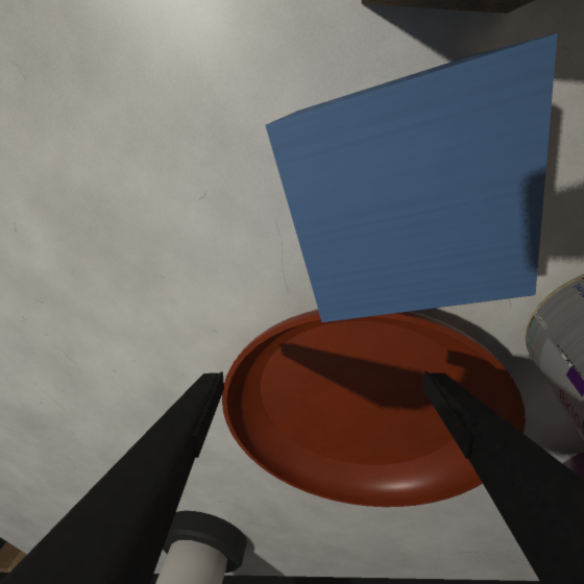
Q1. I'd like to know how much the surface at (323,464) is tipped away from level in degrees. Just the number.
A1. 31

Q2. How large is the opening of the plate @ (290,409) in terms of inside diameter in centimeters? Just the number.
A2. 16.1

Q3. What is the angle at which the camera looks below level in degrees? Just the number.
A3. 57

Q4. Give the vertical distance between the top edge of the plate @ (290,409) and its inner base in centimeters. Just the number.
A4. 1.9

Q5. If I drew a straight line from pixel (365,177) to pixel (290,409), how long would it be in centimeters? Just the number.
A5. 17.4

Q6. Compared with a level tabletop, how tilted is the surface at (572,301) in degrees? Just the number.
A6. 90

